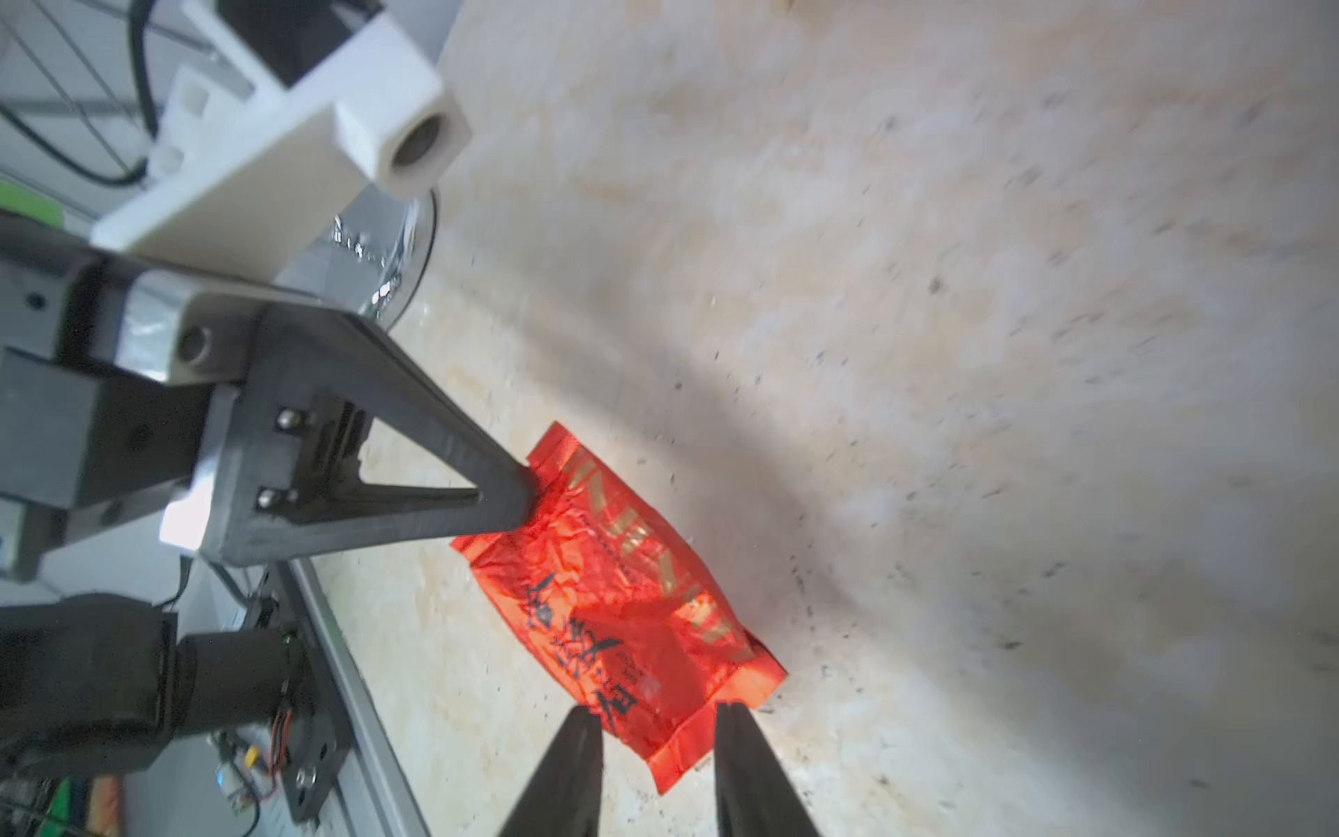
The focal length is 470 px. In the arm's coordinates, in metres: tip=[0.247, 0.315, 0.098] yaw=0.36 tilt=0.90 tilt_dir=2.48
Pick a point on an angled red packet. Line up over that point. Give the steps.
Angled red packet: at (602, 591)
Where the gripper would land: (744, 681)
Error right in the picture ≈ -0.032 m
Error up in the picture ≈ 0.022 m
Picture right, in the arm's axes = (cos(yaw), sin(yaw)) = (cos(0.36), sin(0.36)) = (0.936, 0.352)
Picture up, in the arm's axes = (-sin(yaw), cos(yaw)) = (-0.352, 0.936)
Move = error right × picture right + error up × picture up = -0.032 × (0.936, 0.352) + 0.022 × (-0.352, 0.936) = (-0.038, 0.009) m
New position = tip + move = (0.247, 0.315) + (-0.038, 0.009) = (0.209, 0.324) m
Length of the move = √((-0.038)² + 0.009²) = 0.039 m
Lined up already (within 0.02 m)? 0.039 ≥ 0.02, so no
